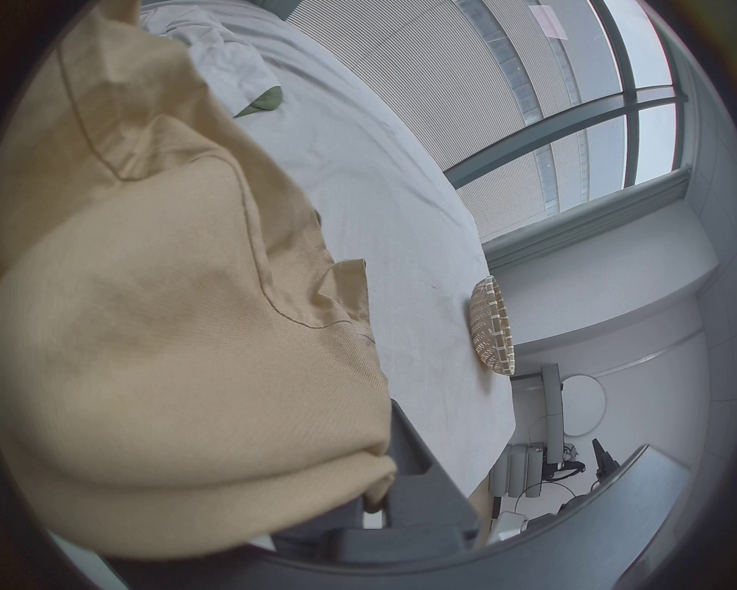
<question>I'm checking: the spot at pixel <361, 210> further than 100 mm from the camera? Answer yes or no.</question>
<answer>Yes</answer>
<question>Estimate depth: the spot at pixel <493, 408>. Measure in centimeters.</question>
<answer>That's 47.9 cm.</answer>
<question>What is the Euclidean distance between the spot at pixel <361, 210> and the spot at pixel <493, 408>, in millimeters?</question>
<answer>Around 632 mm, point to point.</answer>
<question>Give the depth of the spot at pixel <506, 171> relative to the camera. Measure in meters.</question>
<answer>1.016 m.</answer>
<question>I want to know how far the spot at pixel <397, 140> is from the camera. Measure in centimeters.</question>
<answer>Roughly 52.7 cm from the viewpoint.</answer>
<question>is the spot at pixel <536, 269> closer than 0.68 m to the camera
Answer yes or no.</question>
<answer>No</answer>
